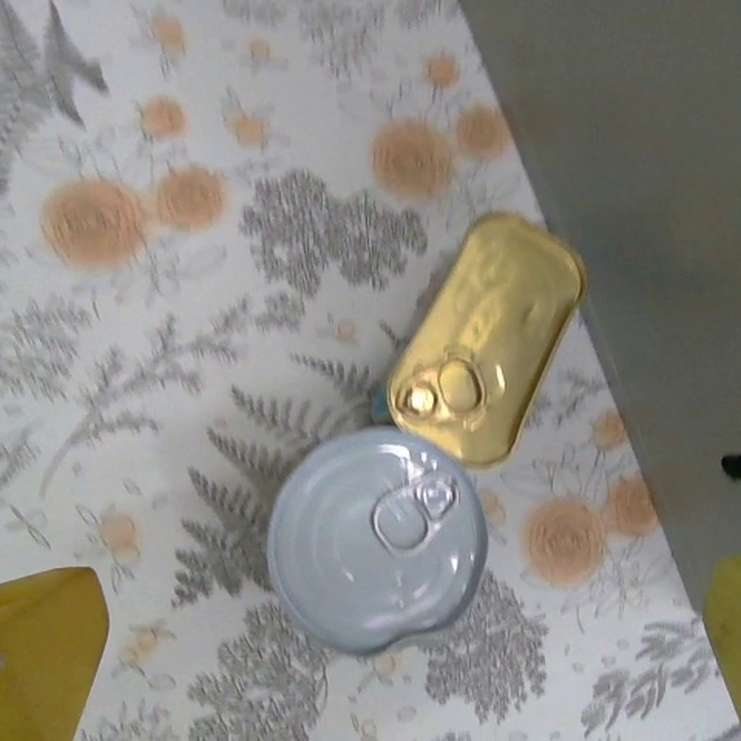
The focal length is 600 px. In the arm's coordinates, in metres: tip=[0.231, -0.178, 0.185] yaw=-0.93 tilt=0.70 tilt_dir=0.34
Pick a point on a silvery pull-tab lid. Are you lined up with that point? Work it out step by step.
Silvery pull-tab lid: at (378, 525)
Spot straight below the gripper: (325, 547)
Error right in the image ≈ 0.018 m
Error up in the image ≈ 0.006 m
Image right, in the arm's axes = (cos(yaw), sin(yaw)) = (cos(-0.93), sin(-0.93)) = (0.598, -0.802)
Image up, in the arm's axes = (-sin(yaw), cos(yaw)) = (0.802, 0.598)
Move = error right * image right + error up * image up = 0.018 * (0.598, -0.802) + 0.006 * (0.802, 0.598) = (0.016, -0.011) m
Goal = tip + move = (0.231, -0.178) + (0.016, -0.011) = (0.247, -0.189) m
Length of the move = sqrt(0.016^2 + (-0.011)^2) = 0.019 m
Lined up (within 0.02 m)? 0.019 < 0.02, so yes
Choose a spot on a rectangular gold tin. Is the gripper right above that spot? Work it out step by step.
Rectangular gold tin: at (465, 382)
Spot straight below the gripper: (325, 547)
Error right in the image ≈ 0.054 m
Error up in the image ≈ 0.058 m
Image right, in the arm's axes = (cos(yaw), sin(yaw)) = (cos(-0.93), sin(-0.93)) = (0.598, -0.802)
Image up, in the arm's axes = (-sin(yaw), cos(yaw)) = (0.802, 0.598)
Move = error right * image right + error up * image up = 0.054 * (0.598, -0.802) + 0.058 * (0.802, 0.598) = (0.079, -0.009) m
Goal = tip + move = (0.231, -0.178) + (0.079, -0.009) = (0.310, -0.187) m
Length of the move = sqrt(0.079^2 + (-0.009)^2) = 0.080 m
Lined up (within 0.02 m)? 0.080 >= 0.02, so no
